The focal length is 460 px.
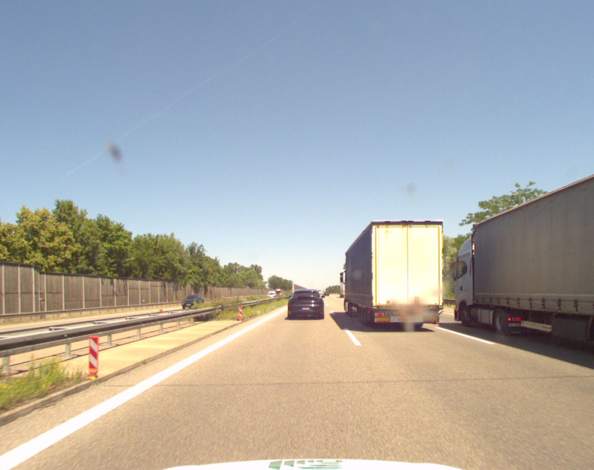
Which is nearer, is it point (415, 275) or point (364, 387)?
point (364, 387)

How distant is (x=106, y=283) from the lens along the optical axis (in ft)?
182

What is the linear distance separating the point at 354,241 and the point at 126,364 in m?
16.4

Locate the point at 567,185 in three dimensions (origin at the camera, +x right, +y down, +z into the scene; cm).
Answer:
(663, -116, 1138)

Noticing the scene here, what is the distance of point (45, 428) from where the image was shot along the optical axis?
488cm

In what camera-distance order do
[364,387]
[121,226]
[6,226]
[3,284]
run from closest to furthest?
[364,387], [3,284], [6,226], [121,226]

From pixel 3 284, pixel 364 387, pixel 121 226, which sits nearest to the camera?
pixel 364 387

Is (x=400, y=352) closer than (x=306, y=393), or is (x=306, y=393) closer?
(x=306, y=393)

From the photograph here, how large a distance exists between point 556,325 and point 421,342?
3.44 m

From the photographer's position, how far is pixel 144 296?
67158mm

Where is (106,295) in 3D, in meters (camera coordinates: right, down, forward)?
(-23.18, 7.48, 55.23)

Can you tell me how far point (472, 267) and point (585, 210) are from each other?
28.5ft

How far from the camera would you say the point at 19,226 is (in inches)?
1821

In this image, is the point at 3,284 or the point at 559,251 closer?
the point at 559,251

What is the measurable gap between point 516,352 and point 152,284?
66754 millimetres

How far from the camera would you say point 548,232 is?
12.2 m

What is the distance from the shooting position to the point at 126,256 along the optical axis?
201 ft

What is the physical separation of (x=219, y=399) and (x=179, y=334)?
903 centimetres

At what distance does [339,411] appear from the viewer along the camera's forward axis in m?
5.41

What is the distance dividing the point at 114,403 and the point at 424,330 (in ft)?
41.3

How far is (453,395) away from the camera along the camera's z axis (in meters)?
6.21

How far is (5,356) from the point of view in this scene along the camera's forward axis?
7.26 meters

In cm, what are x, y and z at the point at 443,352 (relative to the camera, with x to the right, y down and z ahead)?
(345, 275, 1047)
